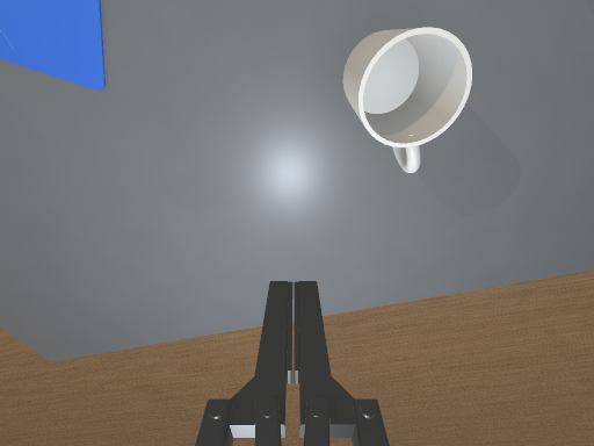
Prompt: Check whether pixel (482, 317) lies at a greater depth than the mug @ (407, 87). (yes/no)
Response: Yes.

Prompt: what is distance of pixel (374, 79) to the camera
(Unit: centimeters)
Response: Approximately 25cm.

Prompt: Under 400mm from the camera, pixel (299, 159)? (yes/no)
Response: Yes.

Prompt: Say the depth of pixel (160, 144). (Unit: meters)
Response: Approximately 0.29m.

